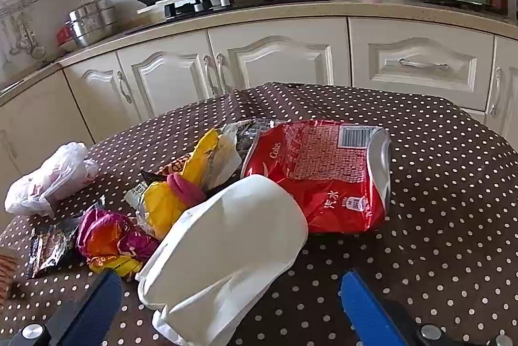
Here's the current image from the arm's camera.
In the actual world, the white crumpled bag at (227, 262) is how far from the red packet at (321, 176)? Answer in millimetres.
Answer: Roughly 86 mm.
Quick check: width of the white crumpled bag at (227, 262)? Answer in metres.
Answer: 0.055 m, roughly.
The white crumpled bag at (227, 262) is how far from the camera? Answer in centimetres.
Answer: About 13.3 cm from the camera.
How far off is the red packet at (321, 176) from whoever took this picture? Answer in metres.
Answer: That's 0.180 m.
